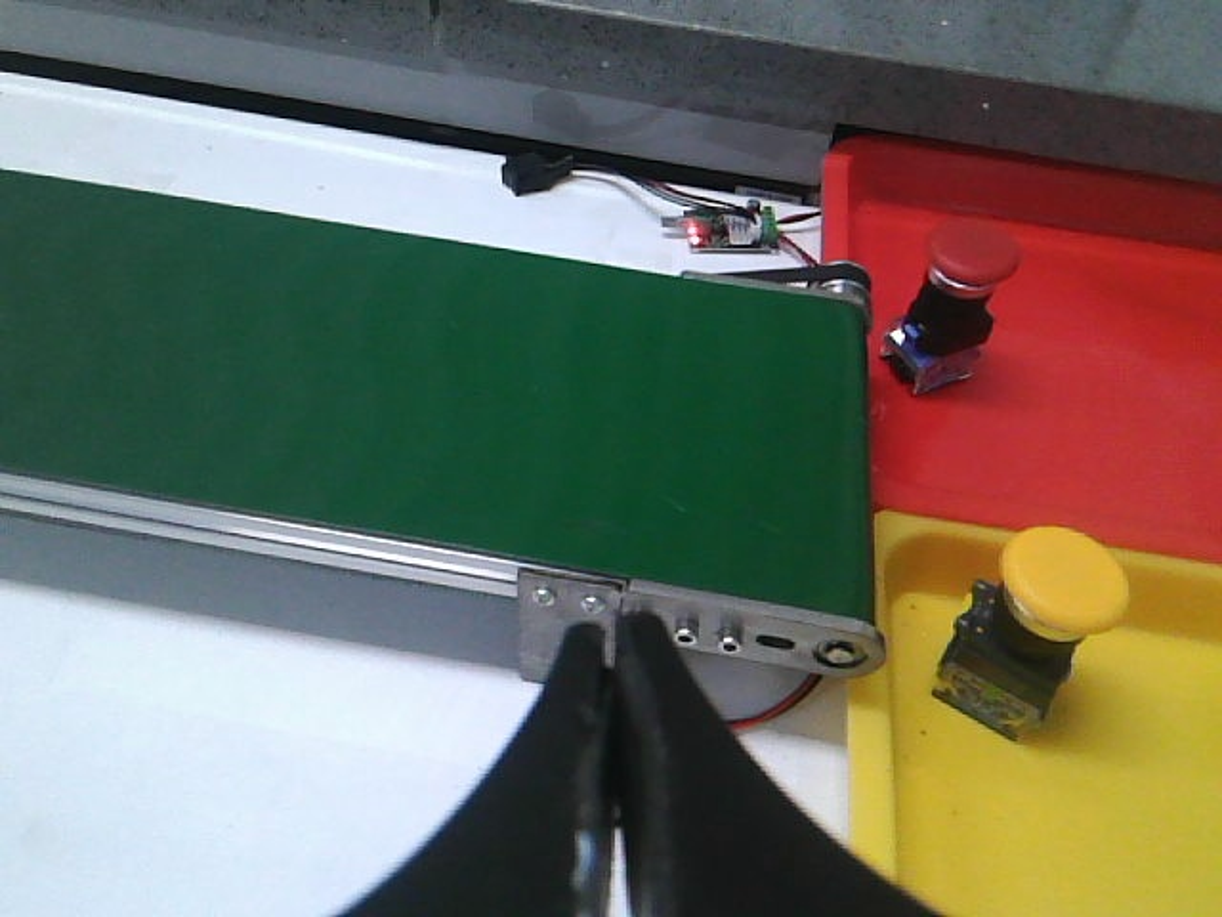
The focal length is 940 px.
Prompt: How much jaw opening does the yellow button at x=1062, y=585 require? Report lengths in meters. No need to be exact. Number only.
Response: 0.04

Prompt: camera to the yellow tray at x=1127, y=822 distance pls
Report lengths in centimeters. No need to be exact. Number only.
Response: 32

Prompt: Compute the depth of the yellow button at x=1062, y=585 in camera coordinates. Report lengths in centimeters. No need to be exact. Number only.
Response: 29

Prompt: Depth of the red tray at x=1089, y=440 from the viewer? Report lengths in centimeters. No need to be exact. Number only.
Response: 43

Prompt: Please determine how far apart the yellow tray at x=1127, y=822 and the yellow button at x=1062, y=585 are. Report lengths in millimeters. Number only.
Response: 96

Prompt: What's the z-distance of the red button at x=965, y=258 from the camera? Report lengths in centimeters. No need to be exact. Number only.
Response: 39

